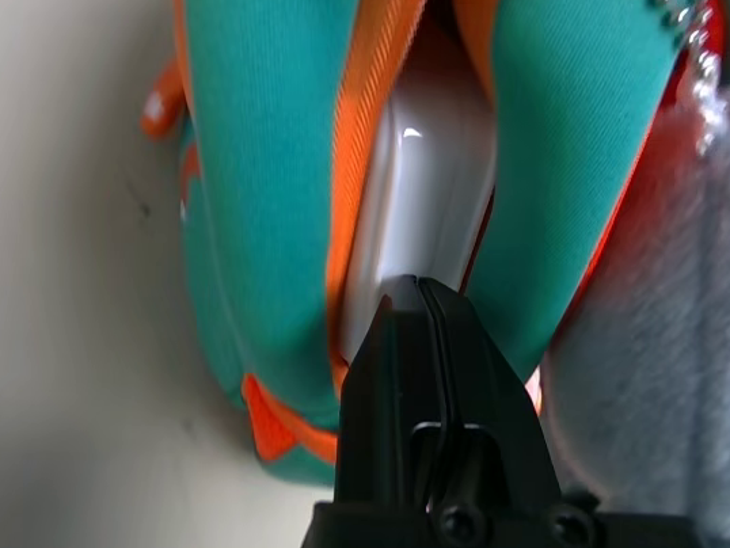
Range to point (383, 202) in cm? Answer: ~10.9 centimetres
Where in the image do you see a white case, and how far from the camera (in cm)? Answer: (418, 198), 11.0 centimetres
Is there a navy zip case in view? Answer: no
